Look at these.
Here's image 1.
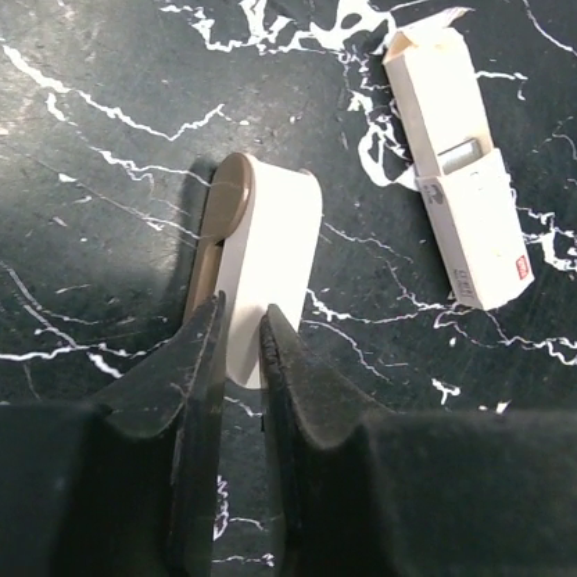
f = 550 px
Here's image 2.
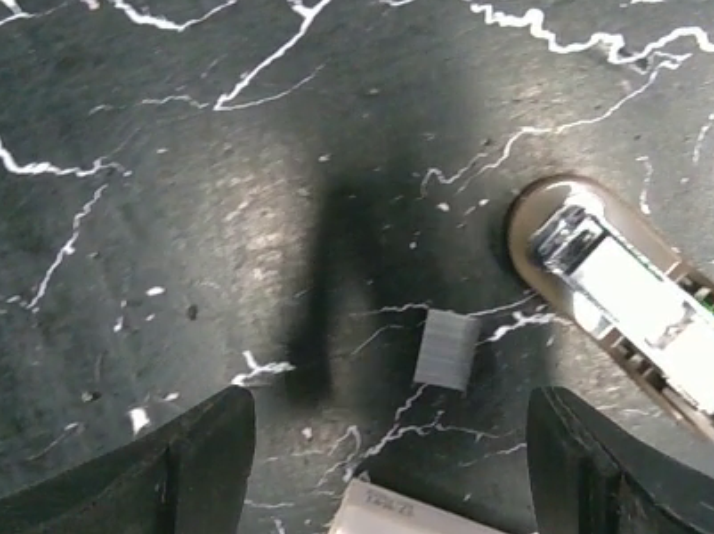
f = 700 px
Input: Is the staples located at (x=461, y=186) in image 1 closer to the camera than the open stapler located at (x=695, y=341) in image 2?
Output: no
